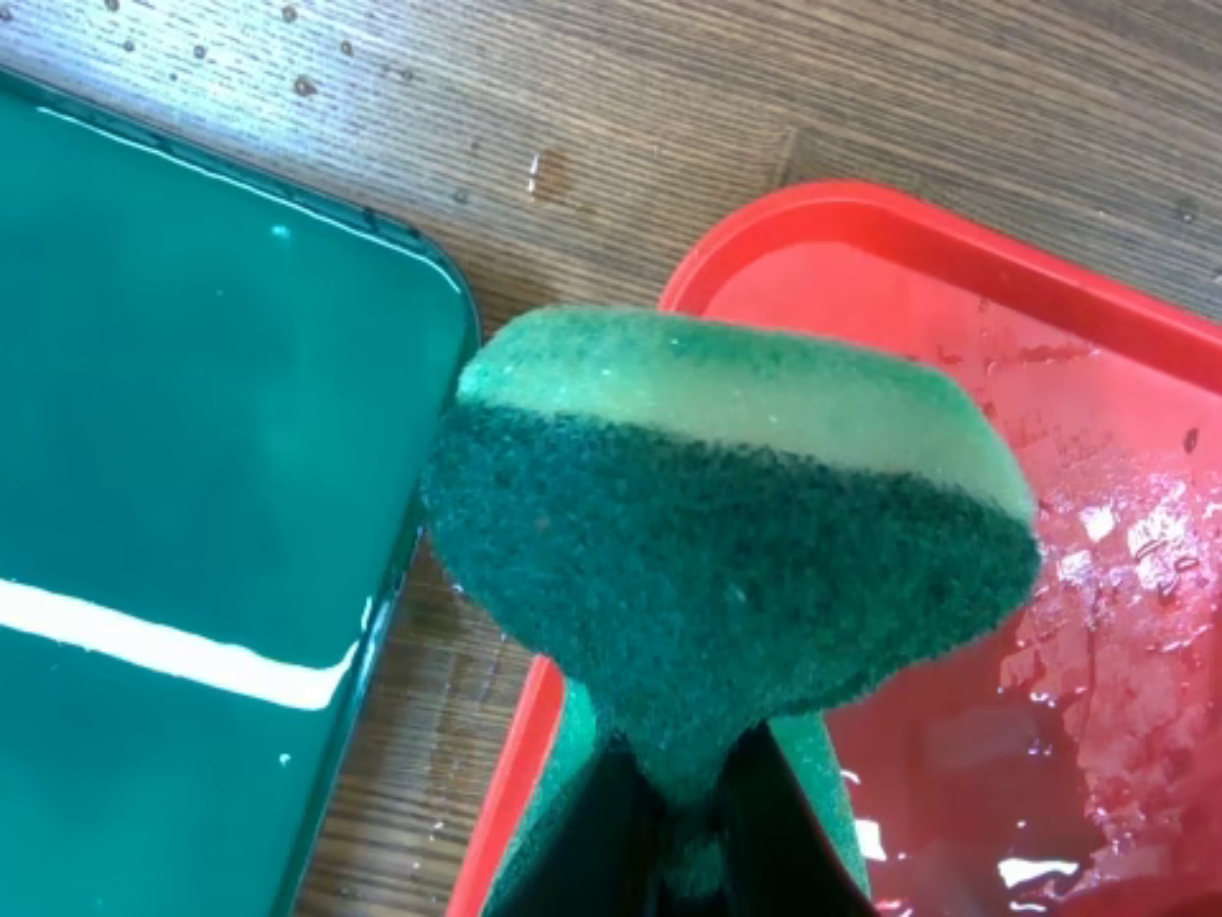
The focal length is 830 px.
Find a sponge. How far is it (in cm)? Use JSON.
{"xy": [729, 497], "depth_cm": 7.0}
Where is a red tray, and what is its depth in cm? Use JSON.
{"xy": [1067, 760], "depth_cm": 27.4}
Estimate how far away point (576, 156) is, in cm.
21.0
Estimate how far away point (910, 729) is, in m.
0.26
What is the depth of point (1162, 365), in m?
0.24
